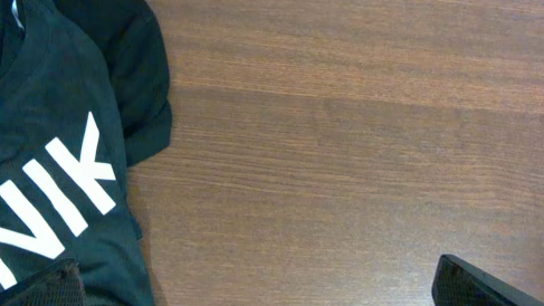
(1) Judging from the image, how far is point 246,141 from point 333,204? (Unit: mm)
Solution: About 111 mm.
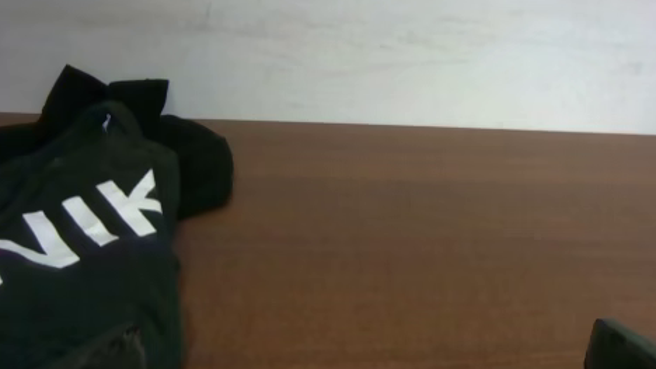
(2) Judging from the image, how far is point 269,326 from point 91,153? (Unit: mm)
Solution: About 275 mm.
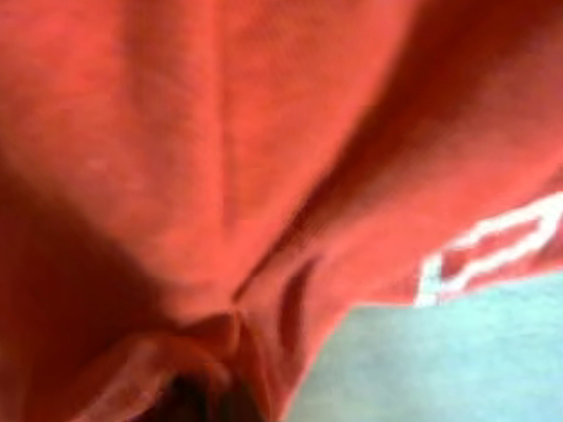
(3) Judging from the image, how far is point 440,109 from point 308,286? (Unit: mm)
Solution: About 54 mm.
